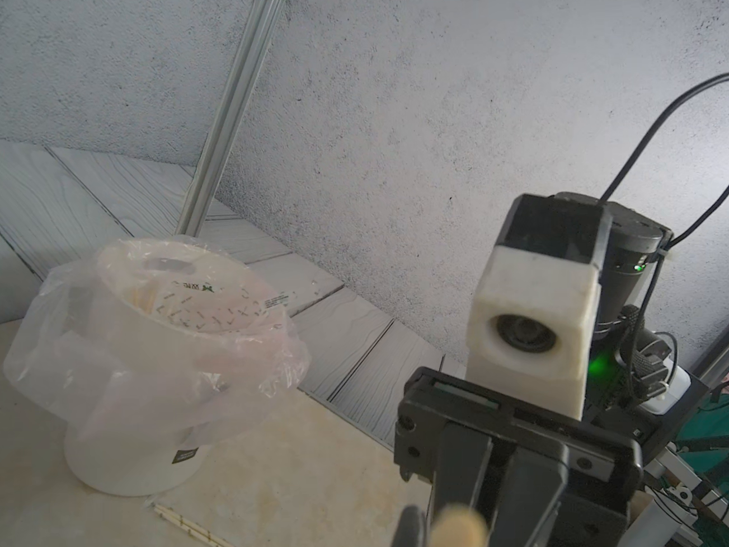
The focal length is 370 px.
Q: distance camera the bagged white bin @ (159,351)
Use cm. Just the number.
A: 35.5
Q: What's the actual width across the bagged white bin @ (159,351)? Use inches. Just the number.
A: 9.6
